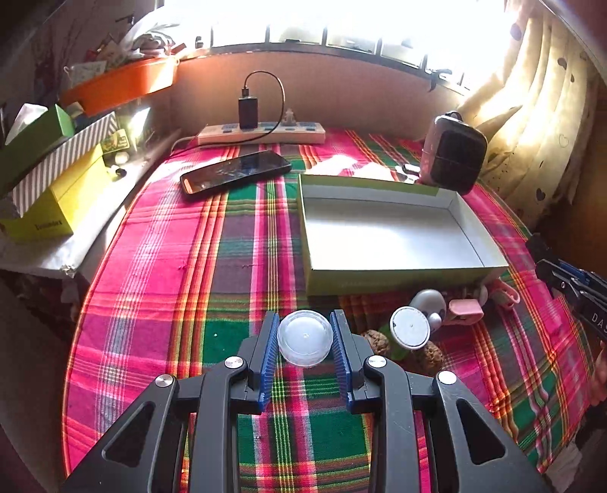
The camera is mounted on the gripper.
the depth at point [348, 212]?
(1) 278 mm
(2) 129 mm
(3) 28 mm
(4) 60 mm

1

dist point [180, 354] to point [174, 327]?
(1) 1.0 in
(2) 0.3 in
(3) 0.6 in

1

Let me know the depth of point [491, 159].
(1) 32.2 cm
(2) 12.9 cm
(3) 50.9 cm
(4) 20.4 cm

3

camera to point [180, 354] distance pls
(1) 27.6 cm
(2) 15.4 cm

2

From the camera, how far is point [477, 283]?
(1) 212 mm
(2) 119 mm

1

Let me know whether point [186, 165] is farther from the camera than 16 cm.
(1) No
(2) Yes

2

